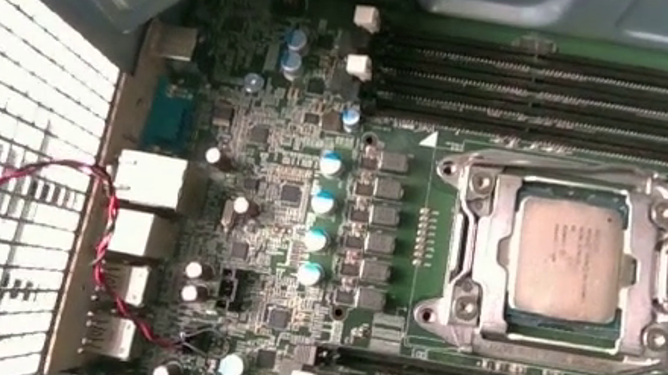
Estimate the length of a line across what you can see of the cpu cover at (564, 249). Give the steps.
Real size ≈ 7.7 cm
Edges: (548, 367), (577, 161)
Apparent size = sqrt((577 - 548)^2 + (367 - 161)^2) = 208 px
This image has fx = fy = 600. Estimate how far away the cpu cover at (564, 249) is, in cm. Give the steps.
Depth = focal length * real size / apparent size = 600 * 7.7 / 208 = 22.2 cm
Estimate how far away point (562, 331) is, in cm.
21.9
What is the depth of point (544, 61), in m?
0.239
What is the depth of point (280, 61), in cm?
24.2
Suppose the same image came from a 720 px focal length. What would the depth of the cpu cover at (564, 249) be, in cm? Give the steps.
Depth = focal length * real size / apparent size = 720 * 7.7 / 208 = 26.7 cm
